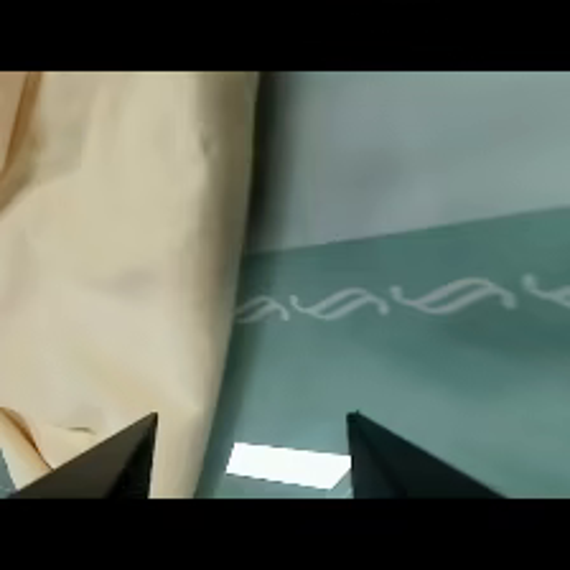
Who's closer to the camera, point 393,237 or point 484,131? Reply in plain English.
Comparing point 393,237 with point 484,131, the nearer to the camera is point 484,131.

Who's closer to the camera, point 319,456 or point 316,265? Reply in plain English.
Comparing point 319,456 with point 316,265, the nearer to the camera is point 316,265.

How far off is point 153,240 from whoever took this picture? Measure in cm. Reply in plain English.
From the viewpoint of this photo, point 153,240 is 21.4 cm away.

